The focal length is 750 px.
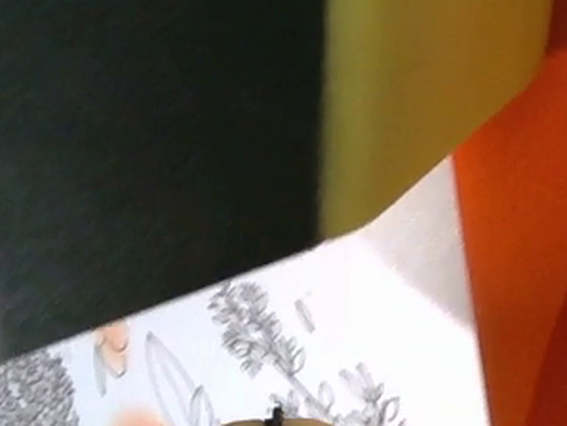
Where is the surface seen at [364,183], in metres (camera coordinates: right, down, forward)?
(0.007, -0.003, 0.066)

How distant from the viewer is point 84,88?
2.23 inches

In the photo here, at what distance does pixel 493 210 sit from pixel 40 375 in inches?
5.92

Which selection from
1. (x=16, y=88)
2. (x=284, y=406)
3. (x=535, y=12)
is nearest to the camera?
(x=16, y=88)

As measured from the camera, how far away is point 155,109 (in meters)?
0.059

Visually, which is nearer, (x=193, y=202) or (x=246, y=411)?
(x=193, y=202)

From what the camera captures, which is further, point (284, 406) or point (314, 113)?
point (284, 406)

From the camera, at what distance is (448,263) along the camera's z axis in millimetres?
111

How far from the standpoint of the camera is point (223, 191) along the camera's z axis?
63mm

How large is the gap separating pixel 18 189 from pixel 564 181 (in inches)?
2.62

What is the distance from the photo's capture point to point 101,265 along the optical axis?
62 mm

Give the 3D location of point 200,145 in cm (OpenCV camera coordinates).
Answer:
(-0.7, -0.6, 6.1)

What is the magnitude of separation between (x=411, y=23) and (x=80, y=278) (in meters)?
0.036

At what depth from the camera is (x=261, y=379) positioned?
145 millimetres

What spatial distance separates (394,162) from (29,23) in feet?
0.110

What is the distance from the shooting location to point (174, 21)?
0.186ft

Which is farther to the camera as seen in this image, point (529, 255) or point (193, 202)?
point (529, 255)

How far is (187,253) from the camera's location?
65mm

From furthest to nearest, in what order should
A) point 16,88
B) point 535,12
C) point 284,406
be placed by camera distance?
point 284,406 → point 535,12 → point 16,88

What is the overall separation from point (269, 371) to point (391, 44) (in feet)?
0.302

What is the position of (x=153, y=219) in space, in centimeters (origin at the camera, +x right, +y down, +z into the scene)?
(-1.1, 0.1, 6.2)

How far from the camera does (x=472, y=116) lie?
3.00 inches

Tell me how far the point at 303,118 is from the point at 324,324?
0.241 feet
